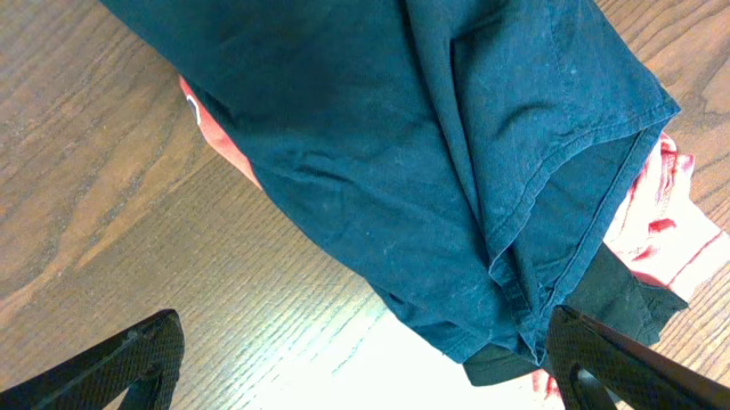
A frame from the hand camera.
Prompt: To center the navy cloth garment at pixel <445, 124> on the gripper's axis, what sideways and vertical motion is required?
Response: Right: 4.8 cm, up: 2.4 cm

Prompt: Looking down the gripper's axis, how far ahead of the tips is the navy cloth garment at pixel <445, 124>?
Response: About 14.2 cm

